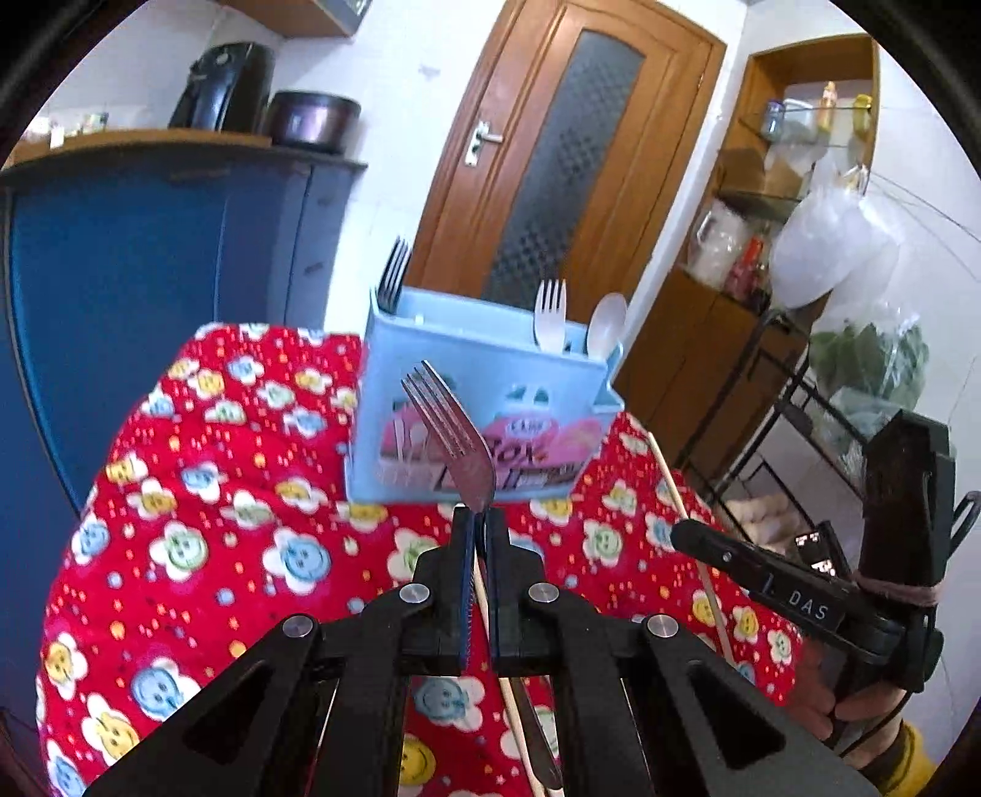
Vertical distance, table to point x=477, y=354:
12.5 cm
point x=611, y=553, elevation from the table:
0.0 cm
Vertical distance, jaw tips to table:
10.6 cm
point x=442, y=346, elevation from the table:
12.6 cm
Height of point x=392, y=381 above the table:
10.0 cm
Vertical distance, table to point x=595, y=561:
0.0 cm
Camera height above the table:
20.2 cm
